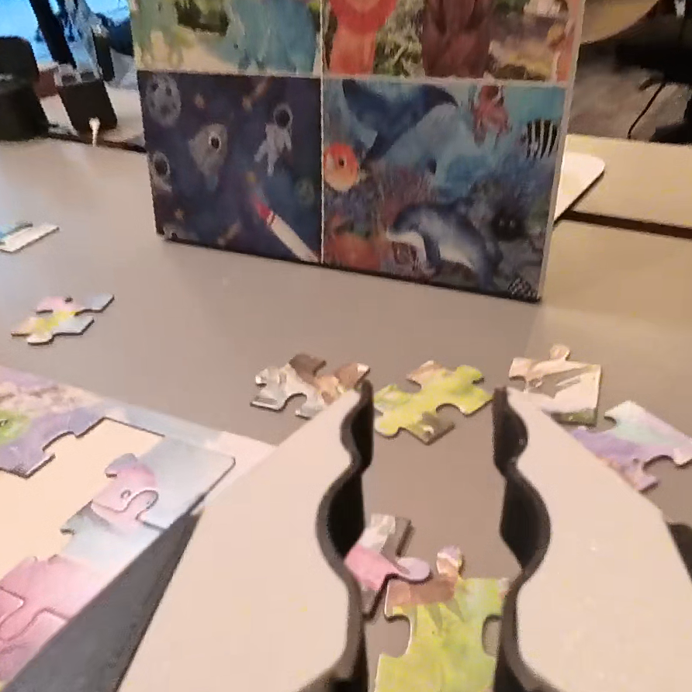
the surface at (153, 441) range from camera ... 32 cm
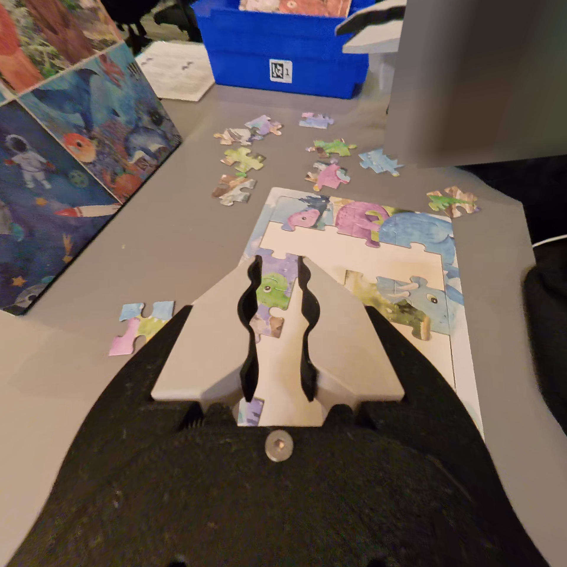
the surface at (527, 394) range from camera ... 18 cm
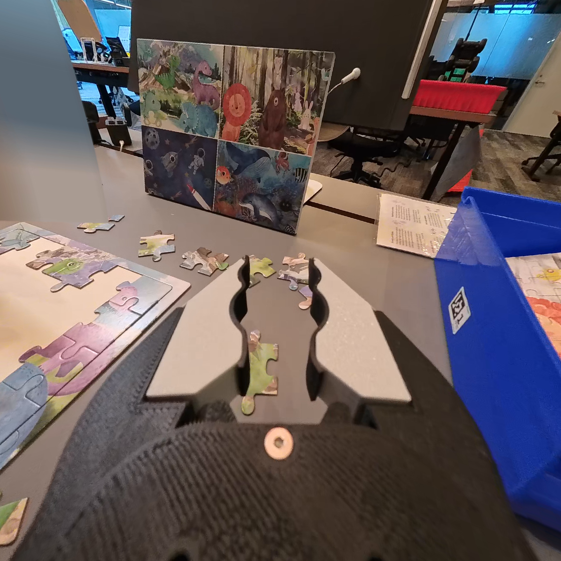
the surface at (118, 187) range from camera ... 46 cm
